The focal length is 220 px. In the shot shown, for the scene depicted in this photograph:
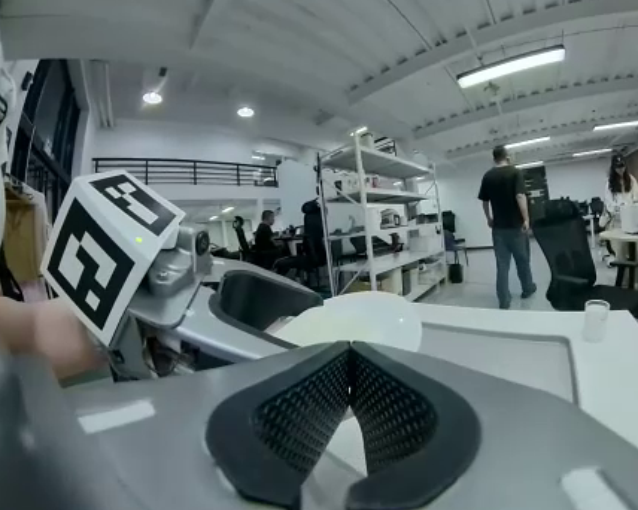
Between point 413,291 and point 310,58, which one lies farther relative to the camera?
point 413,291

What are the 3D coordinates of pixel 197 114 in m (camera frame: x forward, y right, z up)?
(5.338, -3.496, 3.783)

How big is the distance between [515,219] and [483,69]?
1498 millimetres

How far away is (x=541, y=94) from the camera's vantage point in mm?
1810

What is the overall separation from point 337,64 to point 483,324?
103.14 inches

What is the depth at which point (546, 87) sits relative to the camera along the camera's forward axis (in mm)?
1652

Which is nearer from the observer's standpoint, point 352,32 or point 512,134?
point 352,32

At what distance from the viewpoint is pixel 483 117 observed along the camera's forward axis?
2593mm

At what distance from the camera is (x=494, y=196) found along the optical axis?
5.660ft

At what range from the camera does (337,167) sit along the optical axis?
7.762 feet

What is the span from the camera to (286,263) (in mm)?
2483

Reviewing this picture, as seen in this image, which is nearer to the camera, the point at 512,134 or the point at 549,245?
the point at 549,245

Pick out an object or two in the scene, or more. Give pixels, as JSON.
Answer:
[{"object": "plate", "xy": [357, 315]}]

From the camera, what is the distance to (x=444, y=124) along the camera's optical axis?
3091mm

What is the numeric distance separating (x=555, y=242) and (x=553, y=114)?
377.3cm

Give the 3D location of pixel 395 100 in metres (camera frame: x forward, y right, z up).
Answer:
(2.618, 1.018, 2.175)

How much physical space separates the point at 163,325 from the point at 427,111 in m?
3.996

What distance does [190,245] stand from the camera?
149 mm
